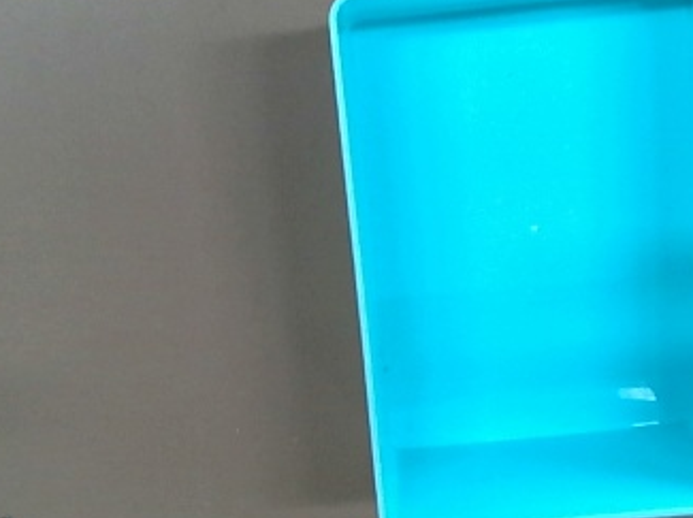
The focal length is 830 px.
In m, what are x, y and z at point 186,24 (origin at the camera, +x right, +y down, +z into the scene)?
(-0.104, -0.152, 0.529)

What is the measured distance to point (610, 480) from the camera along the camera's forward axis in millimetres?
526

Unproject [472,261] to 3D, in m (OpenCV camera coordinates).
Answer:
(0.085, 0.001, 0.563)

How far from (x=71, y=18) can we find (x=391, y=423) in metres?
0.350

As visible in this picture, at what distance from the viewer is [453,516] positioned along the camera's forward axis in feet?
1.672

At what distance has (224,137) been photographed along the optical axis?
54.5cm

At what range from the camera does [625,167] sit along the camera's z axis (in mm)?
550

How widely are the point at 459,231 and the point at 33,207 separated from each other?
290 millimetres

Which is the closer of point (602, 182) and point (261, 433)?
point (602, 182)

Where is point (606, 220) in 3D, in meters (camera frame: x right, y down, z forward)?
(0.174, -0.026, 0.558)

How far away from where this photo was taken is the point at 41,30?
0.529 m

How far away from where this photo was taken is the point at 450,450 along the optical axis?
59.1 cm

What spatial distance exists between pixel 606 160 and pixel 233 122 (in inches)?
9.75

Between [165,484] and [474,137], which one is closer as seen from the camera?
[474,137]

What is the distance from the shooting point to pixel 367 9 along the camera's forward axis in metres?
0.469

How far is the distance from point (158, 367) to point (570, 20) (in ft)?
1.188

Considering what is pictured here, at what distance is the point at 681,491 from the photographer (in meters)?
0.503

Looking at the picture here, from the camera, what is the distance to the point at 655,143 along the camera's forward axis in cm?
54.7

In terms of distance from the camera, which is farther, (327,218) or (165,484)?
(165,484)

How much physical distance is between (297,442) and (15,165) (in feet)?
0.898

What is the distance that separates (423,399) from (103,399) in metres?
0.227
